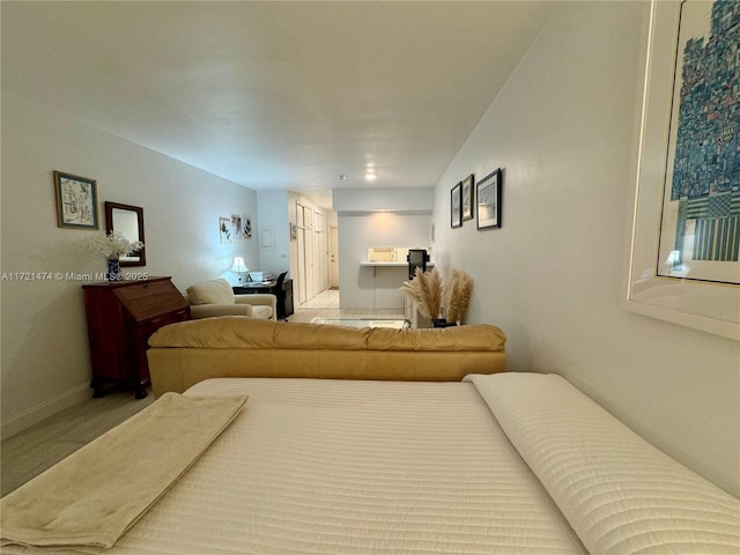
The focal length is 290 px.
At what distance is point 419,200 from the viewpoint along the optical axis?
19.8ft

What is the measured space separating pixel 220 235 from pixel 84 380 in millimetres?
2739

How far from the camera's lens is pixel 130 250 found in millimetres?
2979

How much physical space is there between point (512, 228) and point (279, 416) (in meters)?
1.76

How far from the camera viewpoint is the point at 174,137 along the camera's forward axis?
3.05 metres

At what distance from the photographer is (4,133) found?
210 cm

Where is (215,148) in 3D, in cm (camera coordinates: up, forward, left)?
(150, 343, 180)

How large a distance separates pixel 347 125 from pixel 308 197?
15.2 feet

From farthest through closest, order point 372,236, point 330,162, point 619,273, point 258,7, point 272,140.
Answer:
point 372,236 → point 330,162 → point 272,140 → point 258,7 → point 619,273

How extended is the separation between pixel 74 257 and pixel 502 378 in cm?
353

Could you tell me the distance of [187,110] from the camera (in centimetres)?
244

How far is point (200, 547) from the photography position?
67cm

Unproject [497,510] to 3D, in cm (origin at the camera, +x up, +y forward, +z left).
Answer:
(-59, 75, -33)

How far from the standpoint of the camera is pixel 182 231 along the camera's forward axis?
159 inches

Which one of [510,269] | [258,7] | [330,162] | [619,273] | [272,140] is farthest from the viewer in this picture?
[330,162]

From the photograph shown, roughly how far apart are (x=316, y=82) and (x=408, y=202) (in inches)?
166

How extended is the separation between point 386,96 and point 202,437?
2377mm

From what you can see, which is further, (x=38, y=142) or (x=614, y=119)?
(x=38, y=142)

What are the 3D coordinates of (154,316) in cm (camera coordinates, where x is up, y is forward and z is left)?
(-38, 290, 213)

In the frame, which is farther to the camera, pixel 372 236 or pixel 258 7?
pixel 372 236

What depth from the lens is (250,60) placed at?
1782 millimetres

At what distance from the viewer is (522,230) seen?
71.2 inches
